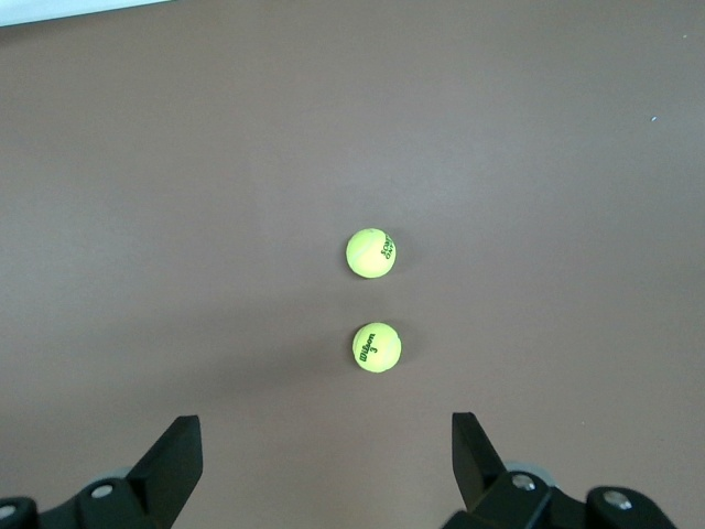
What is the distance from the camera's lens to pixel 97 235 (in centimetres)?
61.5

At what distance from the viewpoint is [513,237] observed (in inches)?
24.35

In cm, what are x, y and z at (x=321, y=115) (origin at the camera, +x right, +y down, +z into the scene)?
(-4.8, -21.5, 60.5)

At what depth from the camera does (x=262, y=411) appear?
0.635m

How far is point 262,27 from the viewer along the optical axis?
596mm

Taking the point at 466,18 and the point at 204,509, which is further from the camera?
the point at 204,509

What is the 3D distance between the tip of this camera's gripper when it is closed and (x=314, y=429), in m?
0.512

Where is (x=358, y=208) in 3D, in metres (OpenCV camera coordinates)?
(0.005, -0.083, 0.615)

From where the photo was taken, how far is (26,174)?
60.9 cm

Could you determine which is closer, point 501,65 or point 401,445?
point 501,65

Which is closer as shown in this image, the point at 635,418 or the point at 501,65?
the point at 501,65

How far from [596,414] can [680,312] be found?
19.6 cm

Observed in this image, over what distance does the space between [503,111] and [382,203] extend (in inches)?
8.51

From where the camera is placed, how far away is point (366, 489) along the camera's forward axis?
645 millimetres

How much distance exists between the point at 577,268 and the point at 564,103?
239 millimetres

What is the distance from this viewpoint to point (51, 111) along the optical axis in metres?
0.603

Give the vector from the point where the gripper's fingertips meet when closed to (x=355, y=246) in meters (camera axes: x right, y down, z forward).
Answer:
(0.011, -0.086, 0.406)

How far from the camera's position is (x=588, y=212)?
616 mm

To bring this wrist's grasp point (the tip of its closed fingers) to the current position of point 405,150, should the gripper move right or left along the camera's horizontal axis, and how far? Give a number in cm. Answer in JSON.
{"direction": "right", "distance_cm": 8.3}

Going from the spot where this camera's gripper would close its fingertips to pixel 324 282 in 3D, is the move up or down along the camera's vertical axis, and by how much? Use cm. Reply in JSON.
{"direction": "up", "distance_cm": 3.6}

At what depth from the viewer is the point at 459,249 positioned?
0.620 metres

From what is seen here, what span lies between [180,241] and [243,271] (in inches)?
4.01

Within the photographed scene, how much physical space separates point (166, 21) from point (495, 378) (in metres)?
0.699

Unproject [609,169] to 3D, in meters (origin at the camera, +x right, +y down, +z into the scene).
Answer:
(0.368, -0.140, 0.612)

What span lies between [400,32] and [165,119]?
1.166ft
